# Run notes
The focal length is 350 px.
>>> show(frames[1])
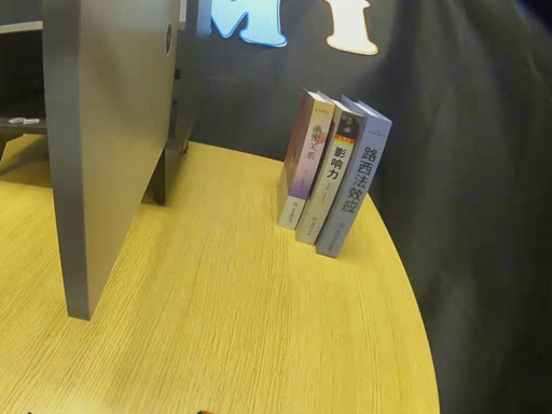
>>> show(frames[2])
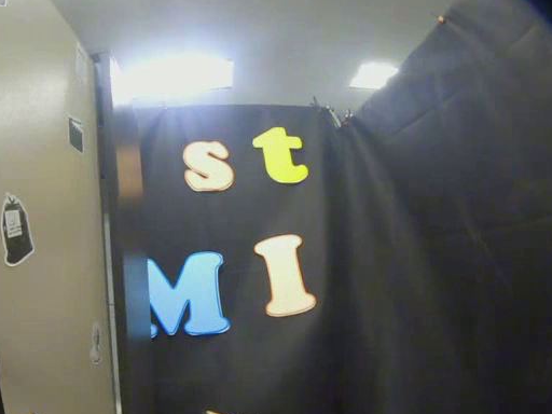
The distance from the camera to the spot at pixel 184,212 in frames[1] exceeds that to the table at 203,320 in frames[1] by 181 millimetres.
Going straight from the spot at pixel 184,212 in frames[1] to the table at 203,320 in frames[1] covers 231 millimetres.
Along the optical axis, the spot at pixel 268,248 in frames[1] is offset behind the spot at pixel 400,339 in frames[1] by 85 millimetres.
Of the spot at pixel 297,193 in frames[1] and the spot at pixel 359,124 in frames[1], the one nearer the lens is the spot at pixel 359,124 in frames[1].
